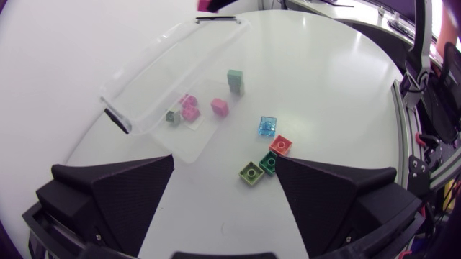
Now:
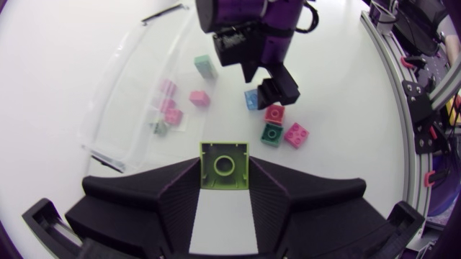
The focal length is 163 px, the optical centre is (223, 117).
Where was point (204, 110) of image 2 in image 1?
[220, 119]
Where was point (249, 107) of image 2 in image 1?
[260, 131]
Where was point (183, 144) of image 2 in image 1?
[188, 141]
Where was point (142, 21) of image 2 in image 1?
[196, 19]
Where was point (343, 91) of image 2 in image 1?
[352, 148]
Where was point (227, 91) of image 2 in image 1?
[247, 111]
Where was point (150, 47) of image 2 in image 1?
[194, 44]
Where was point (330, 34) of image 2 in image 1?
[359, 92]
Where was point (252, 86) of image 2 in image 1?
[271, 114]
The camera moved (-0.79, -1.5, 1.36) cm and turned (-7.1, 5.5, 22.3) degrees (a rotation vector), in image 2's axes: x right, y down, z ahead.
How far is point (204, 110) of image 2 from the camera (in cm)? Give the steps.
Match in image 1: (220, 119)
Lens distortion: small
With the camera's turn undone = (220, 119) rotated by (7.1, -5.5, -22.3) degrees = (202, 103)
Parallax in y = 103 - 110 = -7 px, too small to triangulate
Depth: about 34.5 cm
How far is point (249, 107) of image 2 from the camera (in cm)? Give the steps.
Match in image 1: (260, 131)
Lens distortion: small
With the camera's turn undone = (260, 131) rotated by (7.1, -5.5, -22.3) degrees = (243, 99)
Parallax in y = 99 - 107 = -8 px, too small to triangulate
Depth: about 29.9 cm
